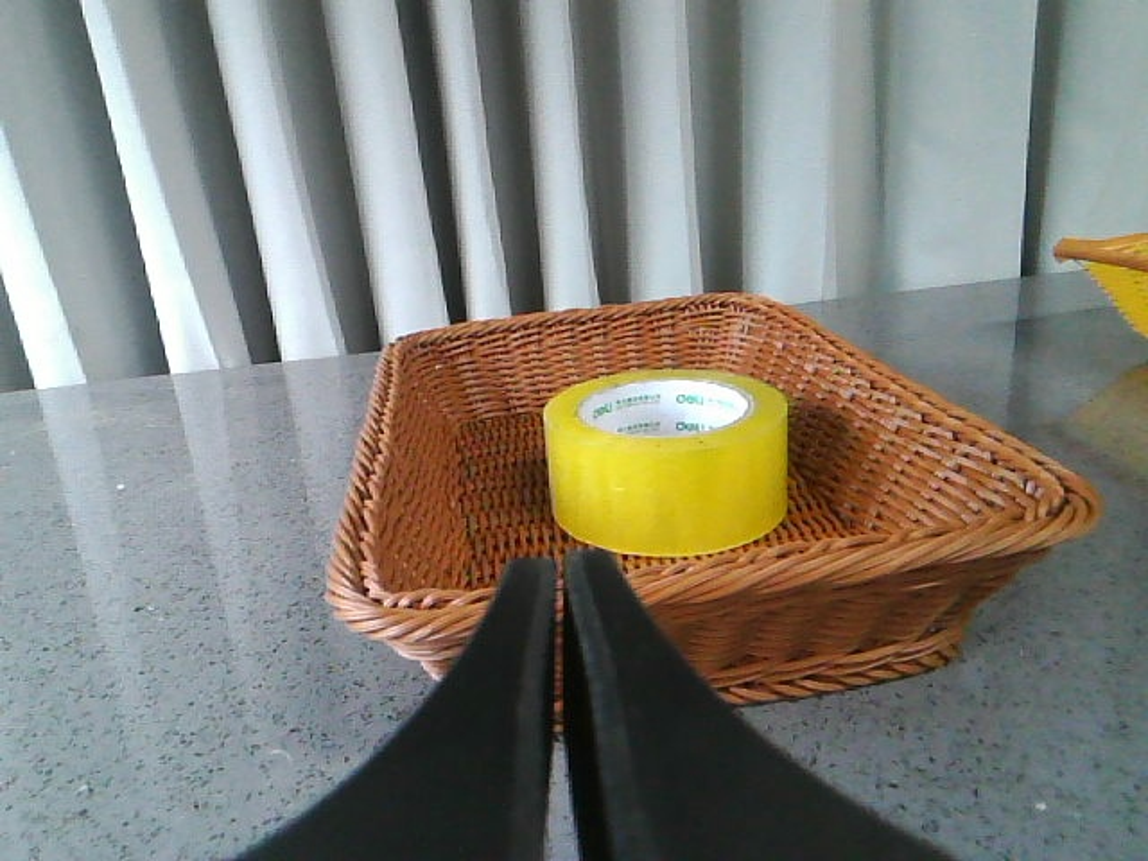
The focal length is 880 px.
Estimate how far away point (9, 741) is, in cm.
31.0
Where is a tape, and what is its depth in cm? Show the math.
Position in the image: (668, 460)
Opposite edges: (547, 463), (788, 463)
Apparent span = 788 - 547 = 241 px
Real span ~ 10.5 cm
Distance from the camera = focal length * real span / apparent span = 880 * 10.5 / 241 = 38.3 cm
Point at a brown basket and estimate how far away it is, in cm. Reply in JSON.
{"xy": [861, 594], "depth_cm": 26.0}
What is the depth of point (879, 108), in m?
0.767
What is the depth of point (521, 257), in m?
0.779
